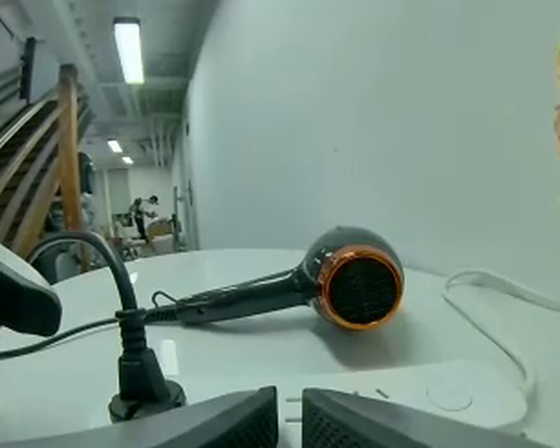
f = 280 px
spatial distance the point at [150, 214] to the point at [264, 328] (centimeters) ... 416
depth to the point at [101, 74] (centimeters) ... 294
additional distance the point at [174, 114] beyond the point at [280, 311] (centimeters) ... 380
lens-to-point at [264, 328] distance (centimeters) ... 26
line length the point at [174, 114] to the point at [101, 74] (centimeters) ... 130
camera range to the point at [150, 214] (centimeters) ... 395
